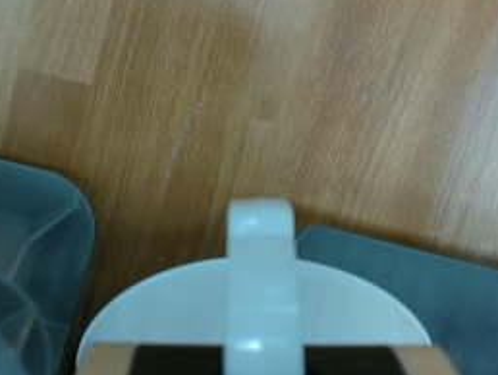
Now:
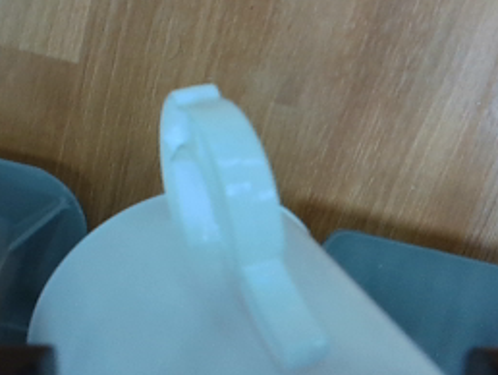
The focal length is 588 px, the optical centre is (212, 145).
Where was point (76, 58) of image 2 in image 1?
[89, 81]
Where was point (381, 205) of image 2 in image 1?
[349, 209]
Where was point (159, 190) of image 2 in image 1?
[157, 195]
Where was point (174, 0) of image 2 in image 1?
[172, 33]
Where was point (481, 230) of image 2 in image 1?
[437, 232]
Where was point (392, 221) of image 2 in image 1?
[359, 223]
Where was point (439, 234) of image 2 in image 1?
[400, 235]
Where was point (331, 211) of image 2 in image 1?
[306, 214]
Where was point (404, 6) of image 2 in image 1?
[362, 39]
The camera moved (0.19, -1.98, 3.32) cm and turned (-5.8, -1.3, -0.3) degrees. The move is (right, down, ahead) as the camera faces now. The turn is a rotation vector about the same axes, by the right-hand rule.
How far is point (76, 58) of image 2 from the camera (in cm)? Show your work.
Match in image 1: (89, 81)
Lens distortion: small
With the camera's turn undone = (89, 81) rotated by (5.8, 1.3, 0.3) degrees = (101, 20)
Parallax in y = 20 − 58 = -38 px
Pixels from centre = 20 − 145 = -125 px
Depth = (focal length × move down − pixels from centre × move ahead) ÷ parallax = (588 × (-1.98) − (-125) × 3.32) ÷ (-38) = (-1164.24 − (-415)) ÷ (-38) = -749.24 ÷ (-38) = 19.7 cm
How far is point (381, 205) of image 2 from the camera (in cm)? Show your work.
Match in image 1: (349, 209)
Lens distortion: small
With the camera's turn undone = (349, 209) rotated by (5.8, 1.3, 0.3) degrees = (362, 150)
Parallax in y = 150 − 205 = -55 px
Pixels from centre = 150 − 145 = 5 px
Depth = (focal length × move down − pixels from centre × move ahead) ÷ parallax = (588 × (-1.98) − 5 × 3.32) ÷ (-55) = (-1164.24 − 16.6) ÷ (-55) = -1180.84 ÷ (-55) = 21.5 cm
